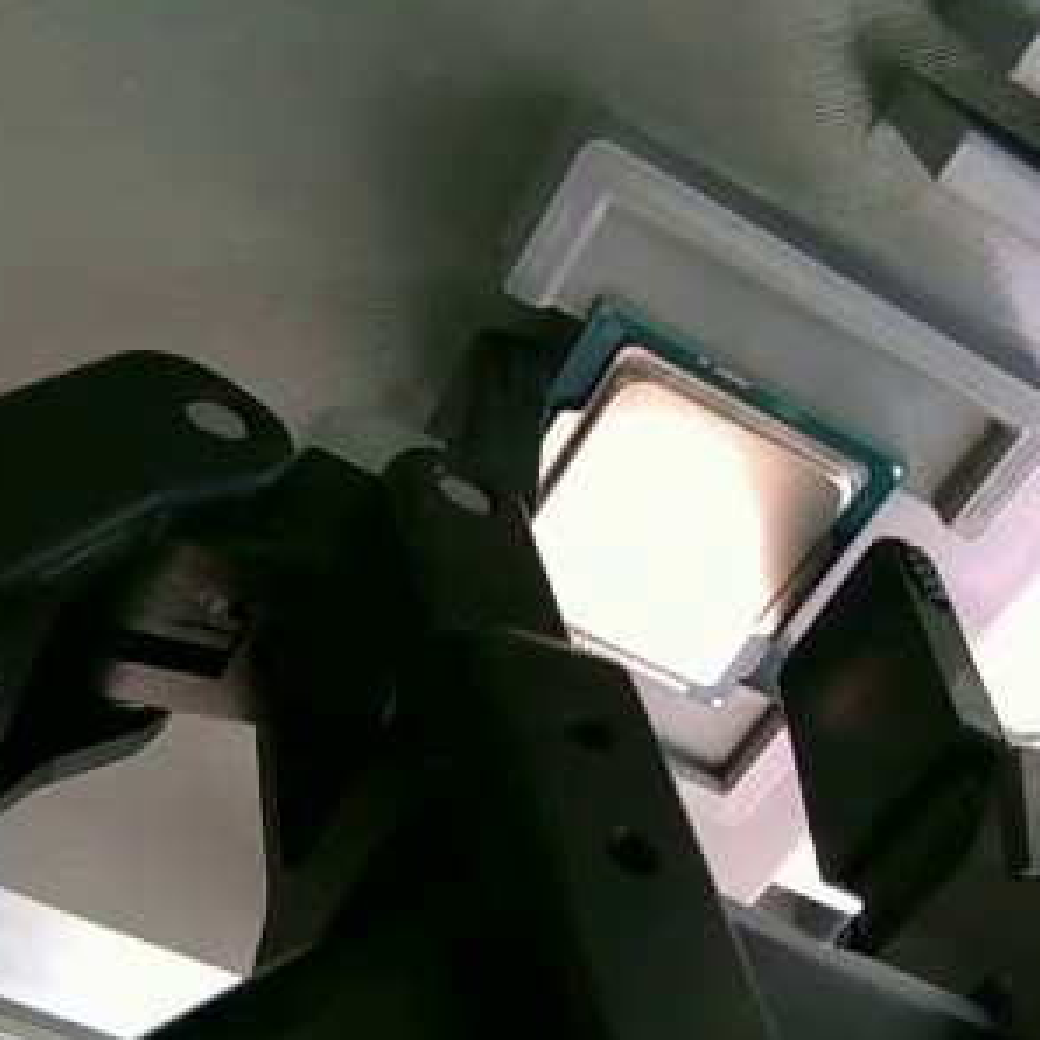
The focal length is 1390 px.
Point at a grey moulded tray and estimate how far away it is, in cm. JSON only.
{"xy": [642, 232], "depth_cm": 13.2}
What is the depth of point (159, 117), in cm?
13.7
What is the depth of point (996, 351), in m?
0.14
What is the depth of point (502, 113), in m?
0.14
